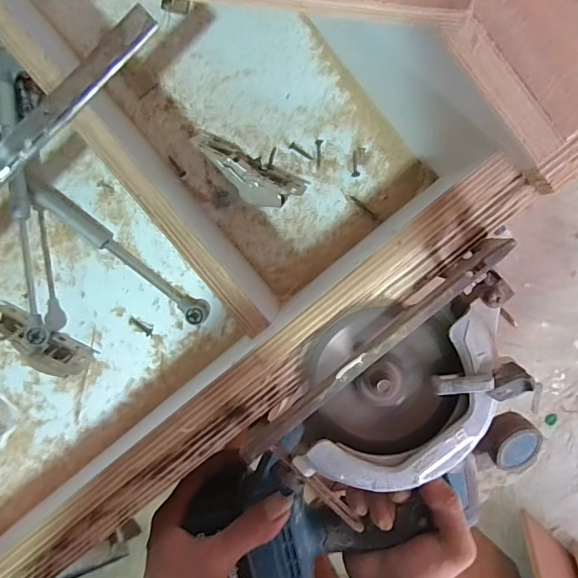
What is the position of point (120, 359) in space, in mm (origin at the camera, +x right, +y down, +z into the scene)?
(-174, 74, 473)

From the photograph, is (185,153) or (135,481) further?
(185,153)

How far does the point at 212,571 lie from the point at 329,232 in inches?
11.75

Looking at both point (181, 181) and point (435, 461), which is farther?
point (181, 181)

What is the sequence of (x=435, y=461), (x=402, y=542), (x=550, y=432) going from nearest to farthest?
(x=435, y=461)
(x=402, y=542)
(x=550, y=432)

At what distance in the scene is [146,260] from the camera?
1.507ft

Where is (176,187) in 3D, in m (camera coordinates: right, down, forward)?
(-0.106, -0.095, 0.437)

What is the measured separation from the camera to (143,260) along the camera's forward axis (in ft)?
1.507

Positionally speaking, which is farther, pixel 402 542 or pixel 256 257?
pixel 256 257

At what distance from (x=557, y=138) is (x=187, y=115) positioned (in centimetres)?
32.3

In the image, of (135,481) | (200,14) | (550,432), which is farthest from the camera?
(550,432)

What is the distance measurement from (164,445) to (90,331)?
0.217m

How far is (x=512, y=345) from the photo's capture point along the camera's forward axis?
1.004 m

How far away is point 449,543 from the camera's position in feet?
1.048

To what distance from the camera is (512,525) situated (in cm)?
142.0

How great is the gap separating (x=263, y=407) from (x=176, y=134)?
283mm

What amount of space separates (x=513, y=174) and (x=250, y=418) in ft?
0.744

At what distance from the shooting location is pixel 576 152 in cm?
24.4

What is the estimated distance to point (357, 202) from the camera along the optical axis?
0.436 meters

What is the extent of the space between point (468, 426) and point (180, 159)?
347 millimetres

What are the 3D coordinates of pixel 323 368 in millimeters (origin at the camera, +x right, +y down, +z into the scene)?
(23, 52, 289)

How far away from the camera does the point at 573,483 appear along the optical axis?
1378 mm

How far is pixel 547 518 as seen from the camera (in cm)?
139.3
